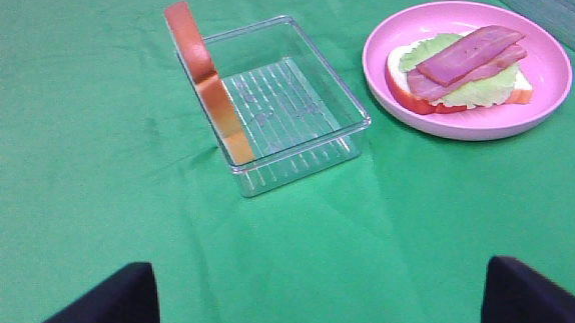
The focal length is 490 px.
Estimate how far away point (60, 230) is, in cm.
43.0
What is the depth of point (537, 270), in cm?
39.2
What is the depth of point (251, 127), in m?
0.504
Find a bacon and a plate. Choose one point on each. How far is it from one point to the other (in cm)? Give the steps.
Bacon: at (482, 45), depth ~ 51.3 cm
Plate: at (546, 68), depth ~ 52.6 cm
Gap across the image ~ 7.4 cm
Depth gap = 52.6 - 51.3 = 1.3 cm
Distance = sqrt(gap across the image**2 + depth gap**2) = sqrt(7.4**2 + 1.3**2) = 7.5 cm
